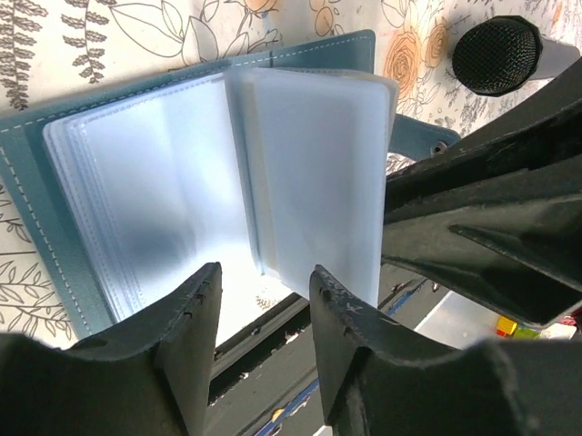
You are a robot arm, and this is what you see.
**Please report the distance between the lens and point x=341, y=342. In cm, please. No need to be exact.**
The z-distance from the camera to point x=341, y=342 is 8cm.

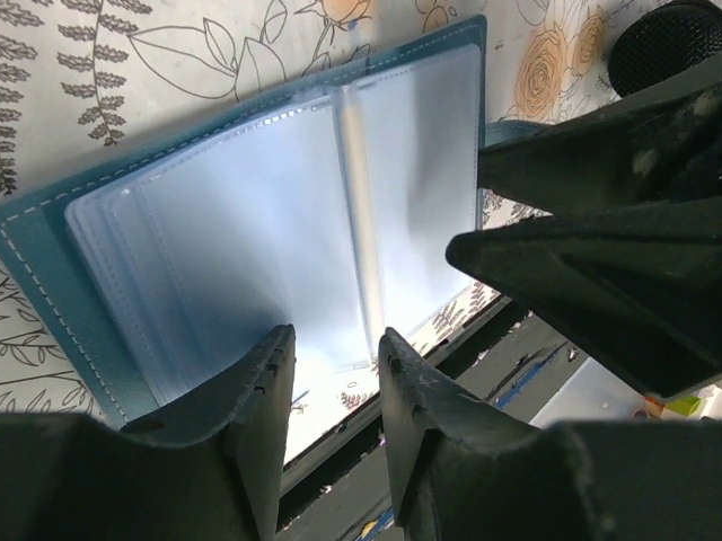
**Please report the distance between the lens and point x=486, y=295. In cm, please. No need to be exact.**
The z-distance from the camera to point x=486, y=295 is 25cm.

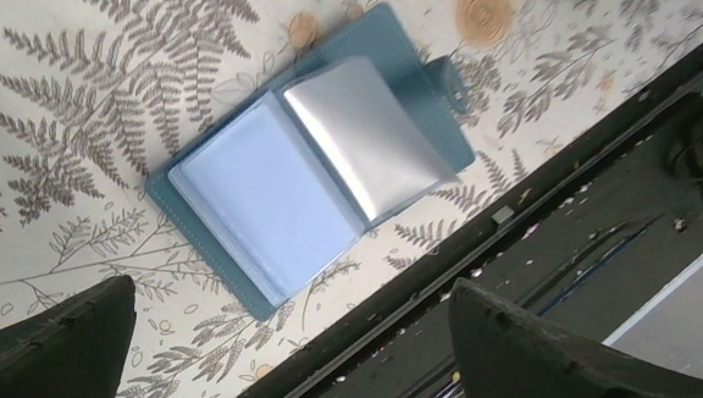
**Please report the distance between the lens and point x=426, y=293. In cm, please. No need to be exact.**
The z-distance from the camera to point x=426, y=293 is 35cm.

